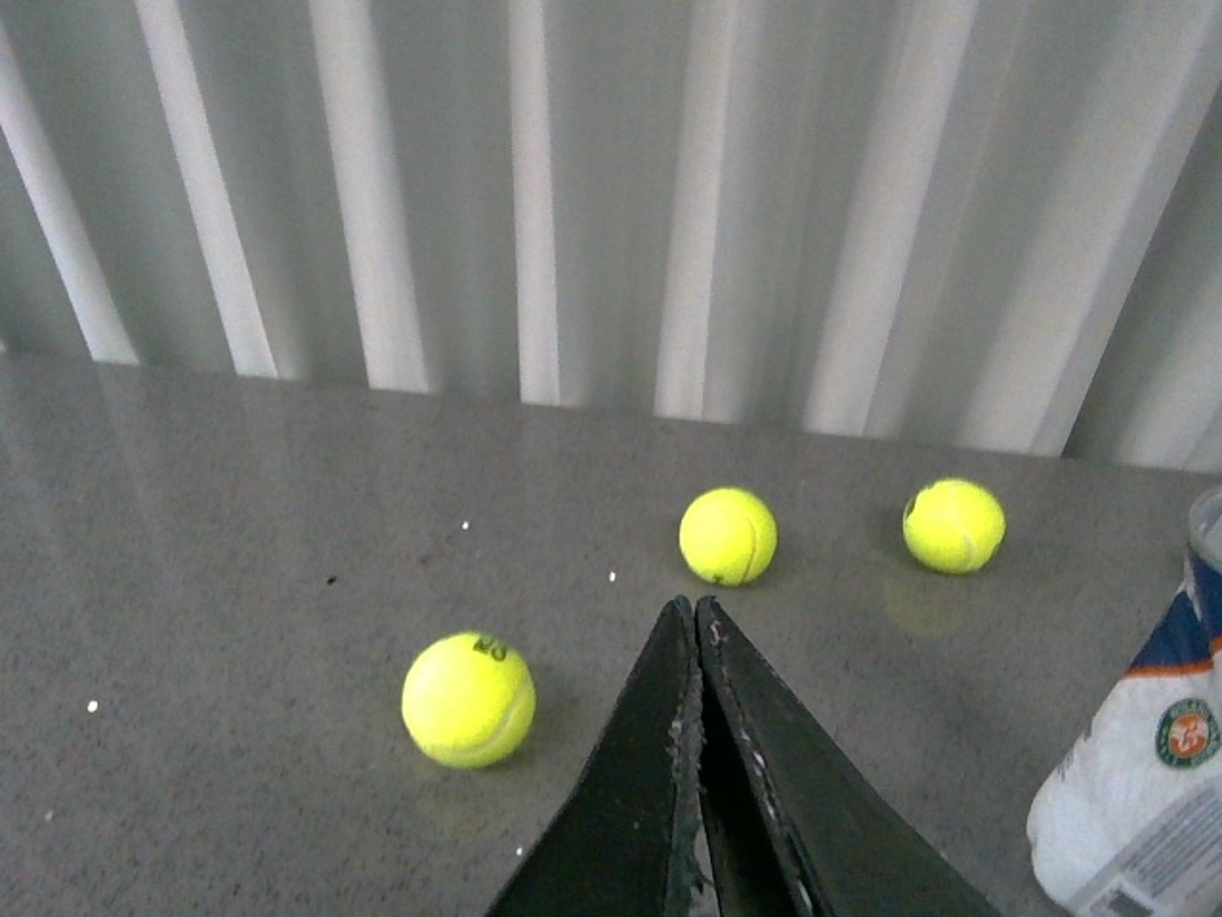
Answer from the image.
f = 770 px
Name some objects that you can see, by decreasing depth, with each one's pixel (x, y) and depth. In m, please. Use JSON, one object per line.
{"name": "yellow tennis ball", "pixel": [951, 526], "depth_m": 0.534}
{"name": "yellow tennis ball", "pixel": [728, 535], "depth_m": 0.503}
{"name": "yellow tennis ball", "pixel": [468, 700], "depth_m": 0.368}

